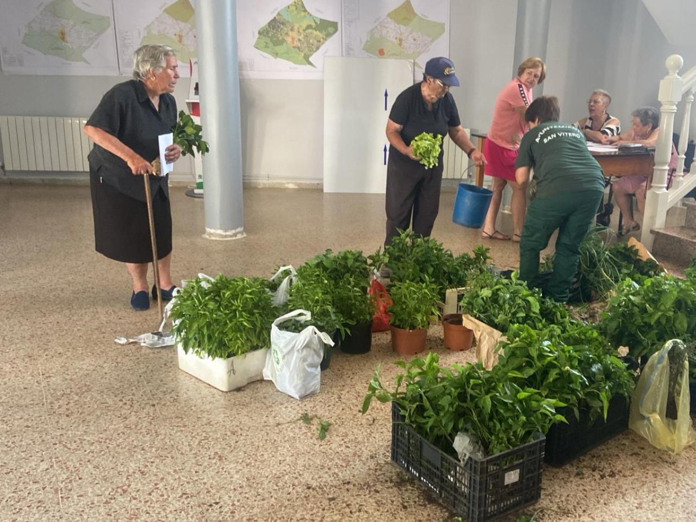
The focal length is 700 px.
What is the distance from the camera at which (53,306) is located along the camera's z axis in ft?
14.8

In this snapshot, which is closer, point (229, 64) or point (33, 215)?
point (229, 64)

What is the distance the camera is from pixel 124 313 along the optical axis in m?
4.42

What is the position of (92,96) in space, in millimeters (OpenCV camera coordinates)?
(-2884, -1865, 8167)

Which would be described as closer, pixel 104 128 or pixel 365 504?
pixel 365 504

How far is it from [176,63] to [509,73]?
5.48m

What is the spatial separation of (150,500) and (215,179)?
3.68 m

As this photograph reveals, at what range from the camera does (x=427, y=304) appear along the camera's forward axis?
148 inches

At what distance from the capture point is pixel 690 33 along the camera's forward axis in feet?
23.7

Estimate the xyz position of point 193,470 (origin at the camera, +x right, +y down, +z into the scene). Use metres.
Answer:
(-0.59, 0.81, 2.77)

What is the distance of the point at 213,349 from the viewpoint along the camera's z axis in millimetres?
3306

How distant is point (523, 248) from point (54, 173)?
6.22 meters

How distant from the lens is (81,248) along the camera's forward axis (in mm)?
5825

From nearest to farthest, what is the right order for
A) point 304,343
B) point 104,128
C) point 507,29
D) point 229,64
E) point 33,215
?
point 304,343 < point 104,128 < point 229,64 < point 33,215 < point 507,29

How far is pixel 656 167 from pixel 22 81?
675cm

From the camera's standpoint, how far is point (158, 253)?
440cm

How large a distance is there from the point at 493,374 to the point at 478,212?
2.77 m

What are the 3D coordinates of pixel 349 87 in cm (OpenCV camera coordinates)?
(2, -200, 813)

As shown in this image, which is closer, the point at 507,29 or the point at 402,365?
the point at 402,365

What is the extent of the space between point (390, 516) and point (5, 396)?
1960mm

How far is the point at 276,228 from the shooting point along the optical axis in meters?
6.51

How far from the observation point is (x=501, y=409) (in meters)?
2.38

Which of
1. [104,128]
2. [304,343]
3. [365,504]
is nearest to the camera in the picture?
[365,504]
